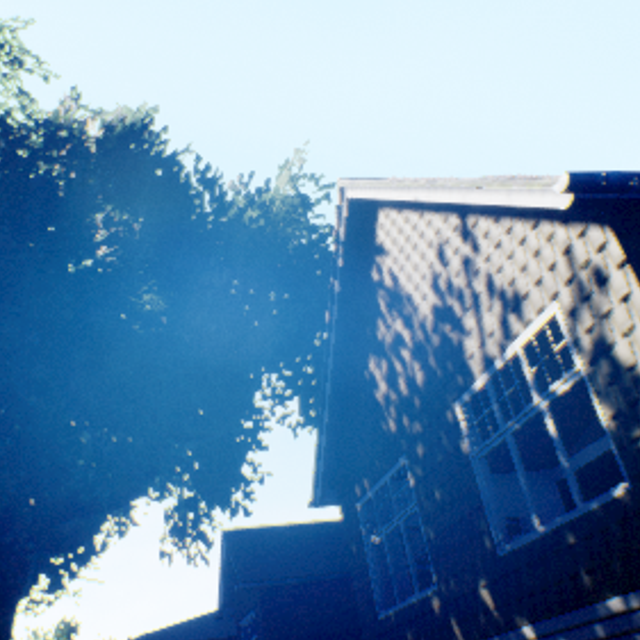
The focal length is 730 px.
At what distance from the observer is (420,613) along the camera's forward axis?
12.3 m

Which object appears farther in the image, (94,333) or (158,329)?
(158,329)

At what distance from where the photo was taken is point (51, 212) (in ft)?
85.2

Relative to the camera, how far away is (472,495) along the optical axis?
10456 mm

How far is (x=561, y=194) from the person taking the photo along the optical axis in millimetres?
7470

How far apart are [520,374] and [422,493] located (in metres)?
5.51

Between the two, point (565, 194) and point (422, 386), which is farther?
point (422, 386)

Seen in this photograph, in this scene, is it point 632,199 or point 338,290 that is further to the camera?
point 338,290

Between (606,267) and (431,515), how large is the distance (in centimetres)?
558

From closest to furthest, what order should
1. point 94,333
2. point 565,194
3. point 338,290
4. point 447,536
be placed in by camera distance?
point 565,194, point 447,536, point 338,290, point 94,333

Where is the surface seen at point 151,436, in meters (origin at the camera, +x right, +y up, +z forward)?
(-6.80, -4.51, 29.14)

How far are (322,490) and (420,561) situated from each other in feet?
31.7

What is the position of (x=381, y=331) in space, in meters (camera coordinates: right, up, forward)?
(1.05, -0.15, 13.35)

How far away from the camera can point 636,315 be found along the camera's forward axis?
720 cm

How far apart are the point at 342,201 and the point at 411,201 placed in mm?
2248

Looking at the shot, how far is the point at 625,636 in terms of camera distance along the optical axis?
7697 millimetres

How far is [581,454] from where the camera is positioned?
16532 millimetres

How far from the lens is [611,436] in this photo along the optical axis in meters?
7.66

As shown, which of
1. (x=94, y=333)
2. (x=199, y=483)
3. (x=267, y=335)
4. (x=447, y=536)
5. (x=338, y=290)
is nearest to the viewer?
(x=447, y=536)

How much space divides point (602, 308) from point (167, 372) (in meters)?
23.1

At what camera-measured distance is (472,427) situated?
10.6 m

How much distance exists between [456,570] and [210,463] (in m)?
26.8

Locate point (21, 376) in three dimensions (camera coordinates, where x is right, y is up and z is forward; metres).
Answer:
(-11.73, -2.16, 27.95)
